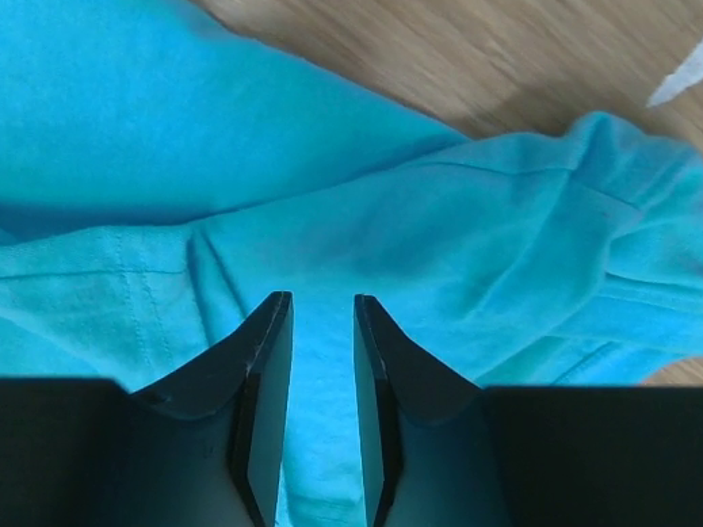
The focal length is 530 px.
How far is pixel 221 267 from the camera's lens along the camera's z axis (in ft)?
0.508

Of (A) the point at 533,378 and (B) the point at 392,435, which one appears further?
(A) the point at 533,378

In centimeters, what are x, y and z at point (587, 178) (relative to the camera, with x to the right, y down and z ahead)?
(6.6, -2.4, 15.0)

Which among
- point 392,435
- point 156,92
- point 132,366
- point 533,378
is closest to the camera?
point 392,435

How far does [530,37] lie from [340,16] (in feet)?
0.177

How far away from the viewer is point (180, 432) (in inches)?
1.75

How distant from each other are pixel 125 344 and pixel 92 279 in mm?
23

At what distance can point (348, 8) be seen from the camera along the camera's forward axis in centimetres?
13.9

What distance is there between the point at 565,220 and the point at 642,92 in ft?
0.157

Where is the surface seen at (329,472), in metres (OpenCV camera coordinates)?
(-0.009, 0.082, 0.212)

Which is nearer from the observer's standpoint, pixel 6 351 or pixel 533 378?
pixel 6 351

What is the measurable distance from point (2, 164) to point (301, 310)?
9.6 centimetres

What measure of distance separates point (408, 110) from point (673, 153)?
0.076 metres

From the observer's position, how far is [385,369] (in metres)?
0.092

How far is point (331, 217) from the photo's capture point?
15.3cm

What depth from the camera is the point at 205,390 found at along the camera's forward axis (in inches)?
3.14

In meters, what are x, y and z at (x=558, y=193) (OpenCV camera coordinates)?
(0.057, -0.020, 0.148)

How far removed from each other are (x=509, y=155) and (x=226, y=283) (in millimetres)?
89

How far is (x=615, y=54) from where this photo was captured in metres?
0.153

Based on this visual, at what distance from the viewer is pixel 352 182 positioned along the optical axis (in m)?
0.151

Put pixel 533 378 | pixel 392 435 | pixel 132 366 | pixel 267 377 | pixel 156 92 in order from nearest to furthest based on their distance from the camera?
pixel 392 435 < pixel 267 377 < pixel 156 92 < pixel 132 366 < pixel 533 378

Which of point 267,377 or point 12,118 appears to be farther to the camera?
point 12,118

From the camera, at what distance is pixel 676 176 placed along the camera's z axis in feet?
0.496
